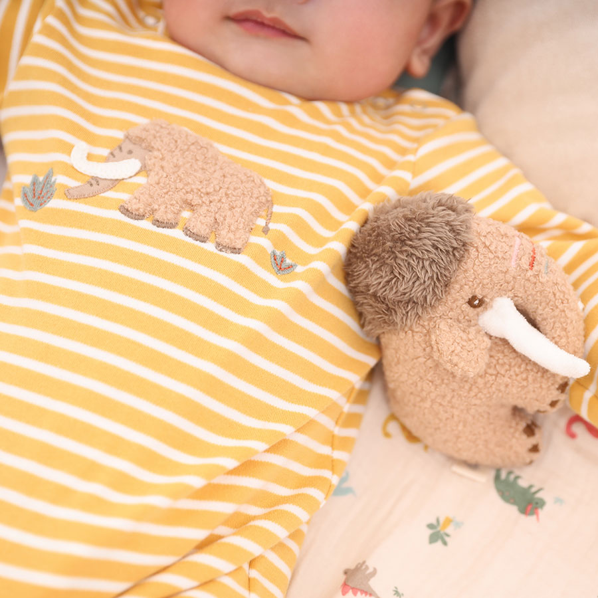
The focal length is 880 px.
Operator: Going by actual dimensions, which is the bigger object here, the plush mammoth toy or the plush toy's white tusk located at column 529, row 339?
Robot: The plush mammoth toy.
